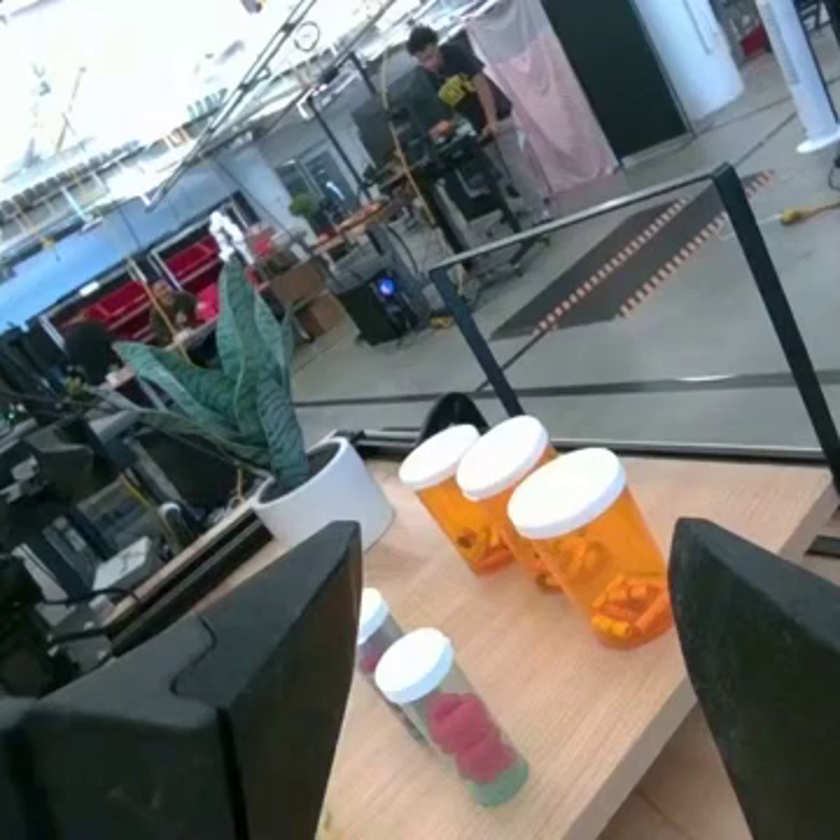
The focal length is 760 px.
the small orange bottle near (575, 514) lateral position vs fingertips (centimeters): 3.5 right
gap fingertips the round white cap near (416, 663) (centimeters): 15.4
the small orange bottle near (575, 514) along-axis offset from the fingertips (centimeters): 14.4
